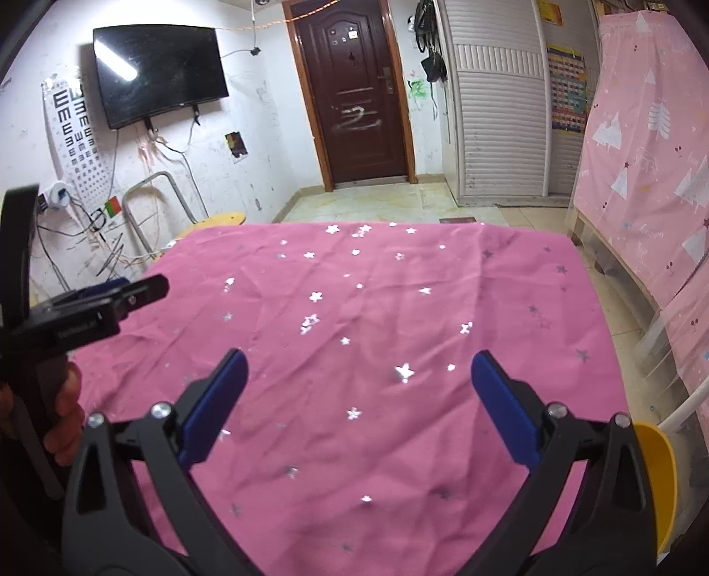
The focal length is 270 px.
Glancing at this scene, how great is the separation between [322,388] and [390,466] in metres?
0.067

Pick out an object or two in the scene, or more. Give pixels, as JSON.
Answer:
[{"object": "yellow plastic bin", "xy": [658, 470]}, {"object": "black flat television", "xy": [160, 67]}]

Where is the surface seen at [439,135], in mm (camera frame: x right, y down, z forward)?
(717, -1282, 2119)

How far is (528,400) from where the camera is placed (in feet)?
0.234

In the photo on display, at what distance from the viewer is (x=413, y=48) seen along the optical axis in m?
1.628

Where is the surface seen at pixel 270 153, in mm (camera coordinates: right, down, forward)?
(-759, -1070, 2065)

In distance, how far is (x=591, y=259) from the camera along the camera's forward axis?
1191 mm

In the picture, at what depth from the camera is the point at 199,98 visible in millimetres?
1074

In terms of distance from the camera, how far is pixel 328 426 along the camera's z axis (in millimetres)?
142

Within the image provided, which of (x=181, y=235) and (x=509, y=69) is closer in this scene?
(x=181, y=235)

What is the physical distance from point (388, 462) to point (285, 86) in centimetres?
270.1

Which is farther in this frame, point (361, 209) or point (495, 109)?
point (361, 209)

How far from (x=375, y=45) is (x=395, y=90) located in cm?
47.8

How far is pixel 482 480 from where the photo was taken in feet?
0.322

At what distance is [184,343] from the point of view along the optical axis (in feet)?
0.694

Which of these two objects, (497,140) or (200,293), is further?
(497,140)

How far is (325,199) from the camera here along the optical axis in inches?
97.37

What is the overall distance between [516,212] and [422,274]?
1.957m
